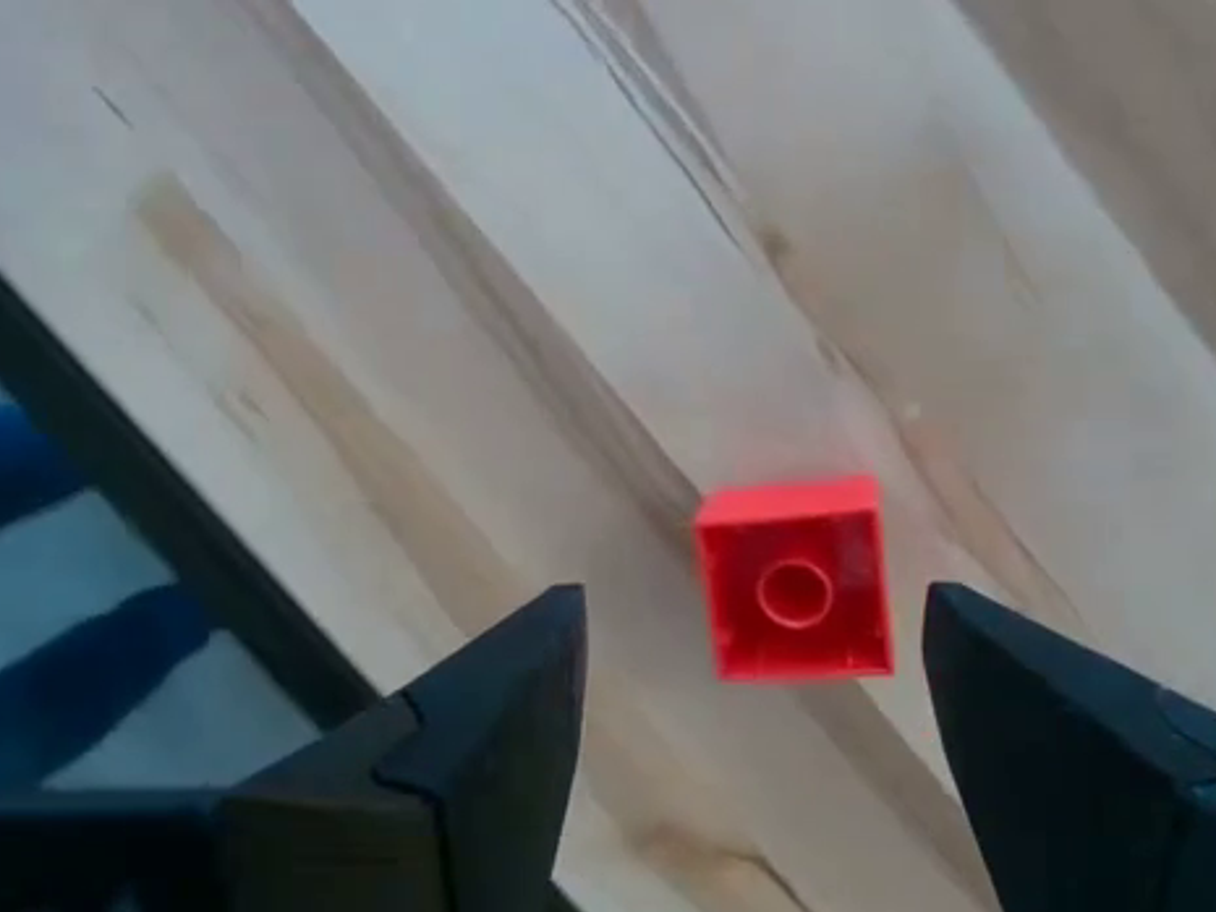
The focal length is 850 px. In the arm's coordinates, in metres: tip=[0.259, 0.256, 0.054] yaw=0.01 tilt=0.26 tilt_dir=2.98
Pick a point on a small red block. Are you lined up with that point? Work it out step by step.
Small red block: pixel (788, 537)
Going straight down, the gripper lands at: (807, 513)
Error right in the picture ≈ -0.003 m
Error up in the picture ≈ -0.004 m
Picture right, in the arm's axes = (cos(yaw), sin(yaw)) = (cos(0.01), sin(0.01)) = (1.000, 0.010)
Picture up, in the arm's axes = (-sin(yaw), cos(yaw)) = (-0.010, 1.000)
Move = error right × picture right + error up × picture up = -0.003 × (1.000, 0.010) + (-0.004) × (-0.010, 1.000) = (-0.003, -0.004) m
Target = tip + move = (0.259, 0.256) + (-0.003, -0.004) = (0.256, 0.252) m
Distance to move = √((-0.003)² + (-0.004)²) = 0.005 m
Lined up (within 0.02 m)? 0.005 < 0.02, so yes
